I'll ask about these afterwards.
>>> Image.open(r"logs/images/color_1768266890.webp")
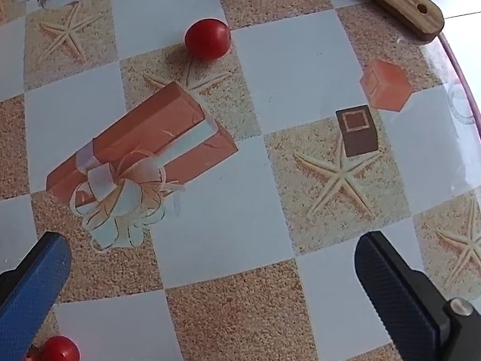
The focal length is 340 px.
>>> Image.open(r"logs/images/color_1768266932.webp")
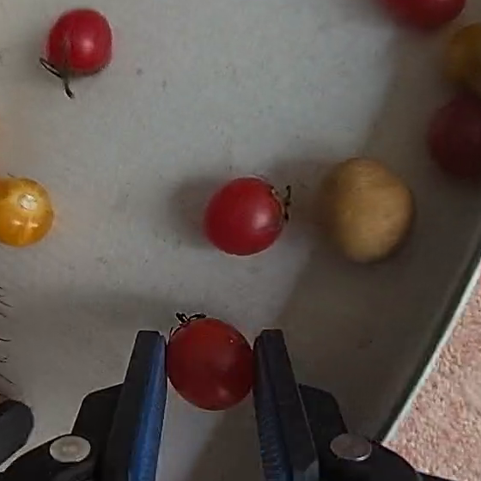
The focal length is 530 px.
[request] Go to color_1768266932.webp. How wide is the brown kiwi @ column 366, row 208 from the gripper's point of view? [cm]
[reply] 2cm
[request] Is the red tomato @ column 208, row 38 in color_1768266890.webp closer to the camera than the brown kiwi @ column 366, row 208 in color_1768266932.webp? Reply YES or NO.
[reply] NO
